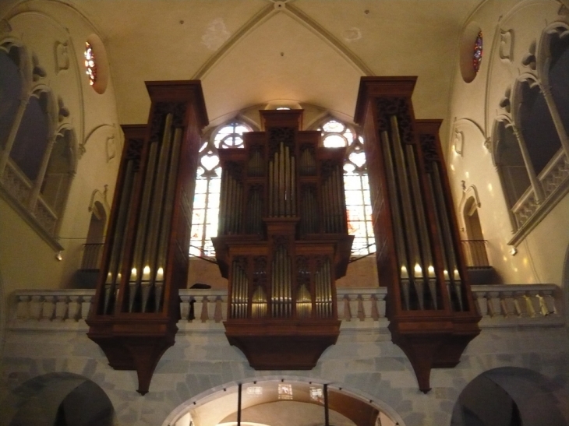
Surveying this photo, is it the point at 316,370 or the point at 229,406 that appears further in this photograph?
the point at 229,406

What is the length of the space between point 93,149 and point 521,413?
10850 mm

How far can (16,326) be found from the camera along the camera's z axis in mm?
7844

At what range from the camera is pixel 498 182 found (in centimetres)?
1150

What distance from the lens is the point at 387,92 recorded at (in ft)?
31.3

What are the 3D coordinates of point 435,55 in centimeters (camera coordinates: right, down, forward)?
(403, -421, 1399)

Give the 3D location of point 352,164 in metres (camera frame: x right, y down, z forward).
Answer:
(2.05, -1.45, 15.76)

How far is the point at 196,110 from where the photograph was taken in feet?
32.6

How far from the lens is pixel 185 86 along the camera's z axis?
9.62 m

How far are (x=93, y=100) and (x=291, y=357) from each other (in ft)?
29.5

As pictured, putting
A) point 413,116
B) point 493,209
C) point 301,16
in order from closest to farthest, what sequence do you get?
1. point 413,116
2. point 493,209
3. point 301,16

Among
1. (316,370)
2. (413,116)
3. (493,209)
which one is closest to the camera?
(316,370)

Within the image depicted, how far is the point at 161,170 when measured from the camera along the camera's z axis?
28.3ft

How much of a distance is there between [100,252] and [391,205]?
731cm

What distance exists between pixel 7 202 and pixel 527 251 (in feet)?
31.2

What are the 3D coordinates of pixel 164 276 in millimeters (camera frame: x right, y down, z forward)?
(-1729, 918, 7516)

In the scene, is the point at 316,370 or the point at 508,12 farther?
the point at 508,12

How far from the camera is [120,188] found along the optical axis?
8805 mm

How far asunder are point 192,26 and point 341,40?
407 centimetres

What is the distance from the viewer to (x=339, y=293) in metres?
7.75

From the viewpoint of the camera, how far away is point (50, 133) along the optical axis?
11.1 meters

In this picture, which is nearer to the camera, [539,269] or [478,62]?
[539,269]

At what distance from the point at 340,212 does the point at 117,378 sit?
4.50 metres
